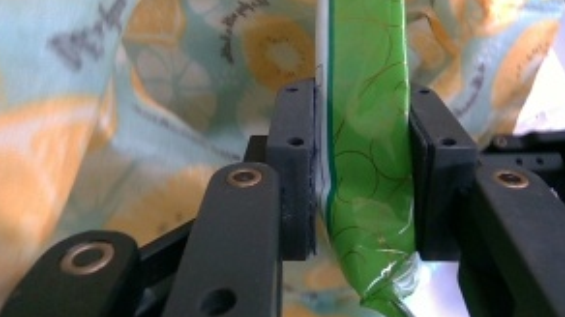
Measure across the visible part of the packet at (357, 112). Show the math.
True size ≈ 2.0 cm
Opposite edges: (317, 115), (408, 110)
Size in the image = sqrt((408 - 317)^2 + (115 - 110)^2) = 91 px
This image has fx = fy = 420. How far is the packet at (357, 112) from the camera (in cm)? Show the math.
Depth = focal length * true size / size in the image = 420 * 2.0 / 91 = 9.2 cm
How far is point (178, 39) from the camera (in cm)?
17.4
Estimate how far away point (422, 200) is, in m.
0.082
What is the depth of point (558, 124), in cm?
42.3
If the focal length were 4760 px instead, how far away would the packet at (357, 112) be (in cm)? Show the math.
Depth = focal length * true size / size in the image = 4760 * 2.0 / 91 = 104.6 cm
